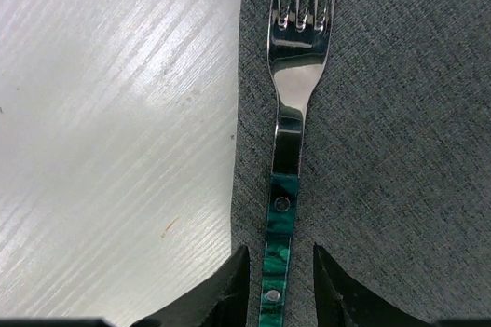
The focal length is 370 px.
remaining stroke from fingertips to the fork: 5.4 centimetres
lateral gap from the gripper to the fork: 0.8 centimetres to the right
